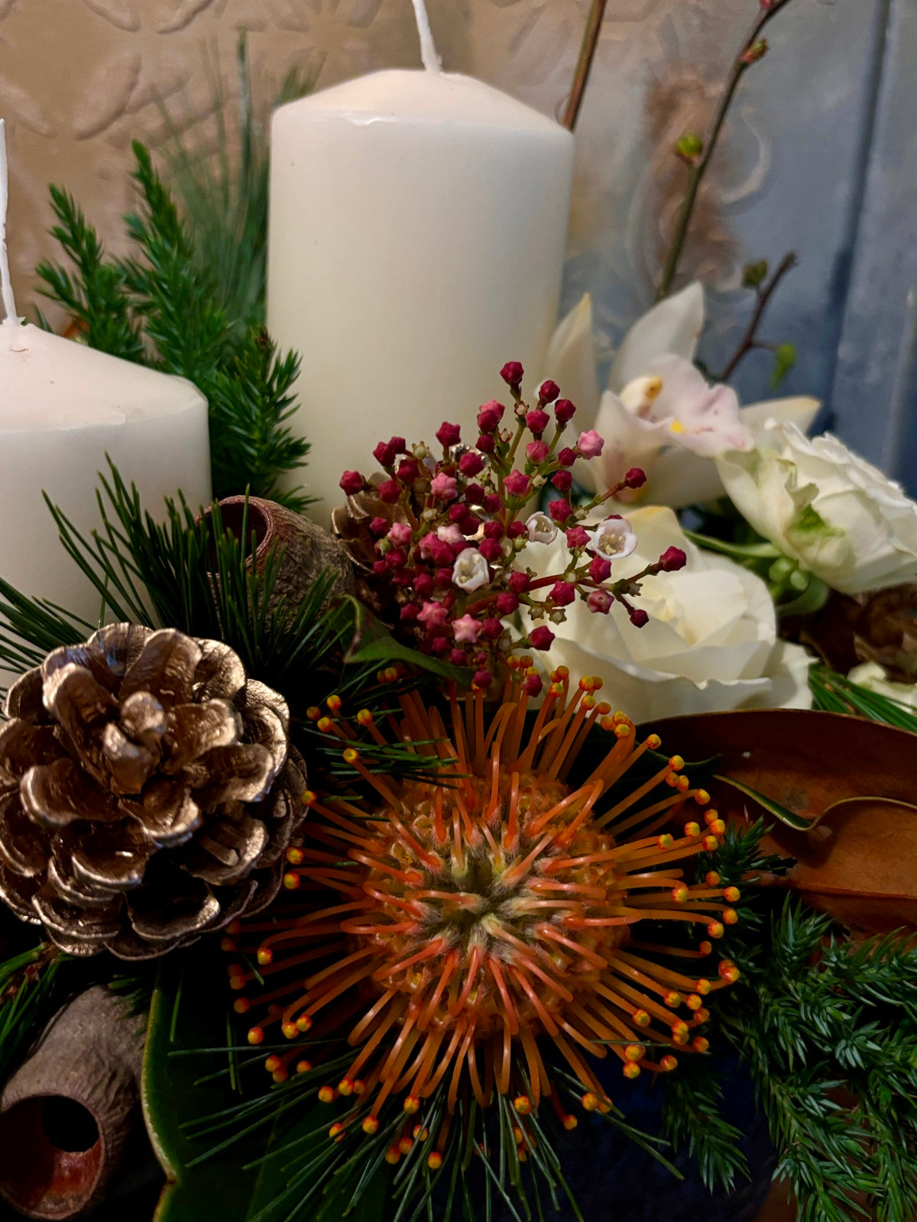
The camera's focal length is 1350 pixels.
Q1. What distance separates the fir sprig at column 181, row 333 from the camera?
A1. About 32.6 cm.

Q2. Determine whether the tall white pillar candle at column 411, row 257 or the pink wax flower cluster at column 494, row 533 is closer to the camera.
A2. The pink wax flower cluster.

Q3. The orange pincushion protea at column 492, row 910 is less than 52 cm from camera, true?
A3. Yes.

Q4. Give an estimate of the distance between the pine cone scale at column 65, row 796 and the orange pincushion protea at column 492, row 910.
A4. About 7.9 cm.

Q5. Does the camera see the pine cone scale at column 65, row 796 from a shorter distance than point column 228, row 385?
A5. Yes.

